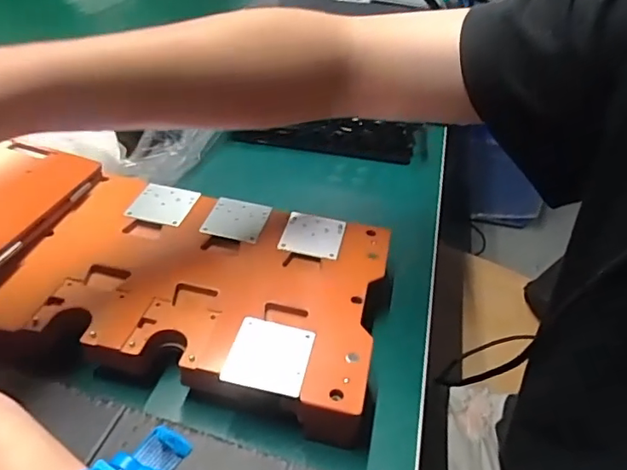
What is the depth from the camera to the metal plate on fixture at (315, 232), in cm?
40.4
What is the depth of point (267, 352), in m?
0.30
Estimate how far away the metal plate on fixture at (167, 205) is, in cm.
41.7
